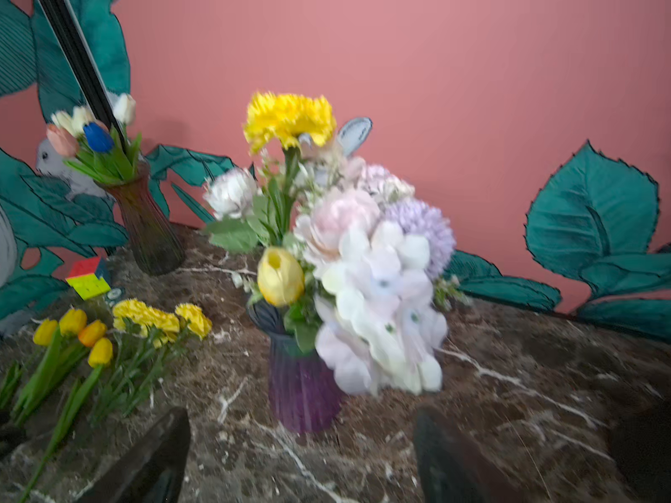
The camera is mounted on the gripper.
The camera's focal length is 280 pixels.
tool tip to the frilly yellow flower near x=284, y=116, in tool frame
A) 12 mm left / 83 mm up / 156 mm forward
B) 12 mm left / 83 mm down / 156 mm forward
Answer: A)
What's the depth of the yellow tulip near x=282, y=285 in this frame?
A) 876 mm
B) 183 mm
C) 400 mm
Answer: B)
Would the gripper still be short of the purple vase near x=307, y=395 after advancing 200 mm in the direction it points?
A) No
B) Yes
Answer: A)
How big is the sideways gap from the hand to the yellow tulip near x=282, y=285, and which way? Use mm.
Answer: 12 mm left
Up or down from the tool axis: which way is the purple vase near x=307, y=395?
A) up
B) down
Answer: B)
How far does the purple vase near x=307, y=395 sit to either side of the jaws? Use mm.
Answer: 8 mm right
